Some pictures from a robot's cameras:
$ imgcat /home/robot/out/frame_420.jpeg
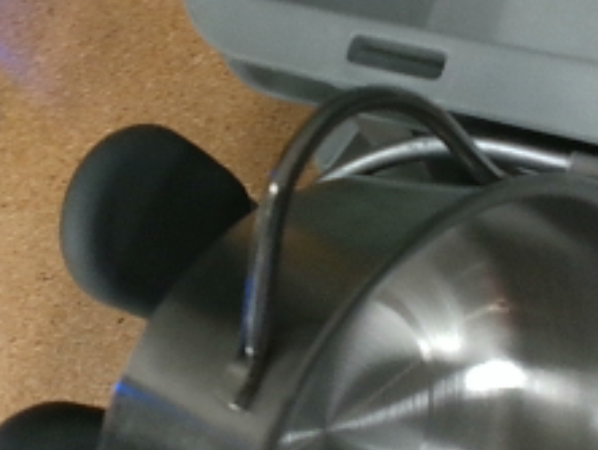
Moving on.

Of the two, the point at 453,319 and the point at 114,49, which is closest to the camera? point at 453,319
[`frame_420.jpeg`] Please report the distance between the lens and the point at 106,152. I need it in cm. 16.5
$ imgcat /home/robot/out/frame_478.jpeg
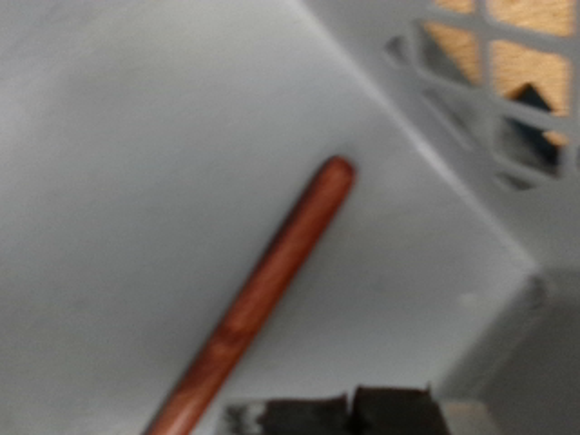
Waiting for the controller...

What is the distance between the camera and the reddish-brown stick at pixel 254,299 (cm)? 16.1
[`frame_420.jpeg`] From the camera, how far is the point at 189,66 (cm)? 38.2
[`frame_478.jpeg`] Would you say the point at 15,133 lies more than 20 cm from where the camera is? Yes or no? No
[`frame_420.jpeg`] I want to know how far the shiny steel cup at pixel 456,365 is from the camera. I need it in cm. 19.1
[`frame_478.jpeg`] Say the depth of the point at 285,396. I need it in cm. 16.7
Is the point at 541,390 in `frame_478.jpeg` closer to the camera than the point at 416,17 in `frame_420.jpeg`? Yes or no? Yes
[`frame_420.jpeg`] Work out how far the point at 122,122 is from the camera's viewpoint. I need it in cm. 38.3
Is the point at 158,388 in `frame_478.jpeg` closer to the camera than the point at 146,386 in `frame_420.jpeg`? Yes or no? No
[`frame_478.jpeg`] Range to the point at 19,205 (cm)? 15.3
